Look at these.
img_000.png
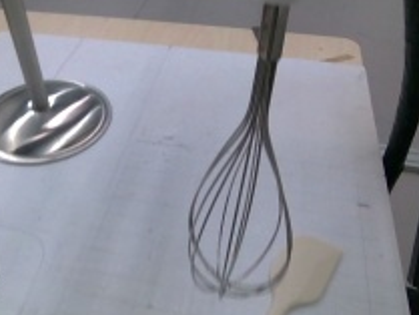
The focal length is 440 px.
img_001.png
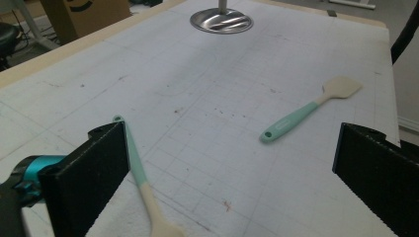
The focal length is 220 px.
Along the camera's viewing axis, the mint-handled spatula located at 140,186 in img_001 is 8 in out.
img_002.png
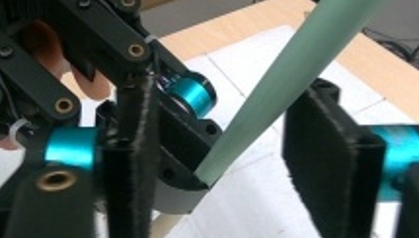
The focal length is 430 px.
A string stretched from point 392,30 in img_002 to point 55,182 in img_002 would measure 71 in.
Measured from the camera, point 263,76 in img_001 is 14 in away.
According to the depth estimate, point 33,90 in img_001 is 12 in from the camera.
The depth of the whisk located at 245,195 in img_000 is 16 in.
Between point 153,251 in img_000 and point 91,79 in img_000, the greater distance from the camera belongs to point 91,79 in img_000.
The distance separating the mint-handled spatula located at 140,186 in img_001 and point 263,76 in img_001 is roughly 10 in.
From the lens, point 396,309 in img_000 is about 13 in away.
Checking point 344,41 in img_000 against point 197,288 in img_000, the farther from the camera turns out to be point 344,41 in img_000.
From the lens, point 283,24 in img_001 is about 20 in away.
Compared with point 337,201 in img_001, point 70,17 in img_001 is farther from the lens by 46 in.
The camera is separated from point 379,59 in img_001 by 15 in.
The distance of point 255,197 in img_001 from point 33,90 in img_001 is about 13 in.
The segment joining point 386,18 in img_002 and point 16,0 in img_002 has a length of 71 in.
